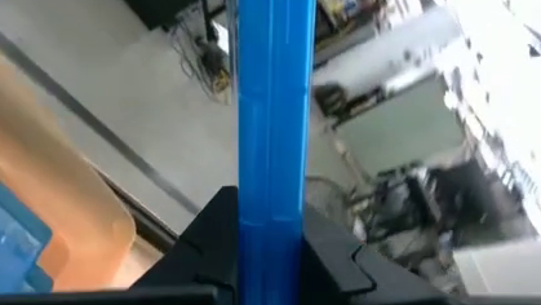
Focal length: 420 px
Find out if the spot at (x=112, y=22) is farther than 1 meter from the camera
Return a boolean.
true
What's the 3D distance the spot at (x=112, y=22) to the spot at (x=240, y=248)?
Estimated: 2.440 meters.
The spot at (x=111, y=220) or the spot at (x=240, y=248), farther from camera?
That would be the spot at (x=111, y=220).
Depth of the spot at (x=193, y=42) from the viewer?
The spot at (x=193, y=42) sits about 3.056 meters away.
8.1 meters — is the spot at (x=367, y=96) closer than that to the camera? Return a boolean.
true
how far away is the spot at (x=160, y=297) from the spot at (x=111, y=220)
My estimate is 0.330 meters.
